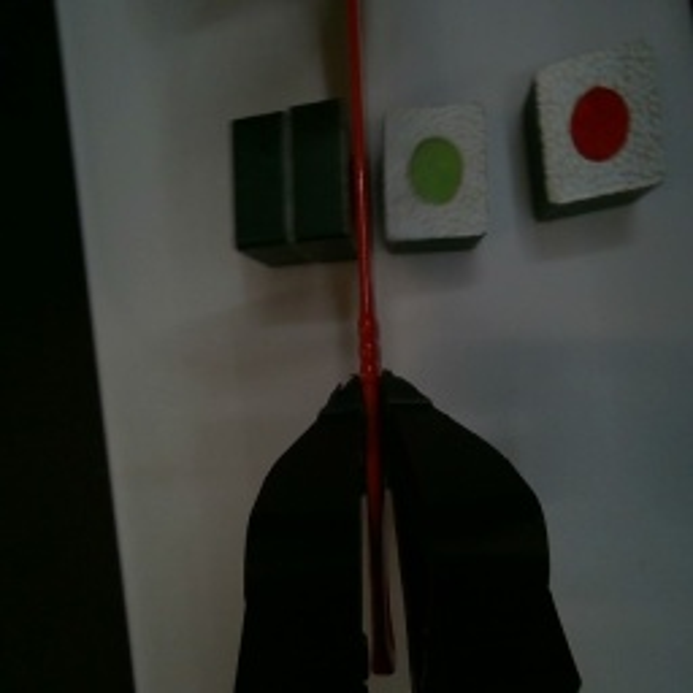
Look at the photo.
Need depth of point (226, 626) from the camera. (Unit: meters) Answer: approx. 0.17 m
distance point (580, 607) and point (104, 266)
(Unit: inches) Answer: approx. 8 in
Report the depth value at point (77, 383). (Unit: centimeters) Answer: approx. 19 cm
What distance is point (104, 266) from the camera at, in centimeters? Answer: approx. 18 cm
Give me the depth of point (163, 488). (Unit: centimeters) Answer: approx. 18 cm
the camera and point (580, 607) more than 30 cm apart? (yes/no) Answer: no
